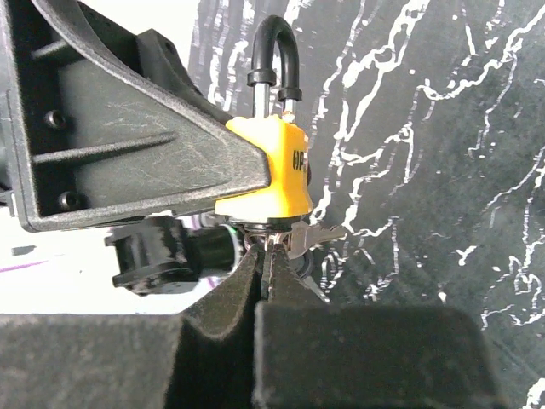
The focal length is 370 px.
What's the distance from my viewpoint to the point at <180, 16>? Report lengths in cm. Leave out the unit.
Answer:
57.2
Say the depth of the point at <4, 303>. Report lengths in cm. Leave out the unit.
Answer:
39.5
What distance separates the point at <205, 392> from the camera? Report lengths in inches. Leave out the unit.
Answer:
1.9
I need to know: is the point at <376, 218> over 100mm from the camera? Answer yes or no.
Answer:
yes
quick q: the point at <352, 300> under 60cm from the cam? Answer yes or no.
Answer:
yes
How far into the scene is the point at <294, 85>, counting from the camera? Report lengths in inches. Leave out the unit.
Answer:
5.9
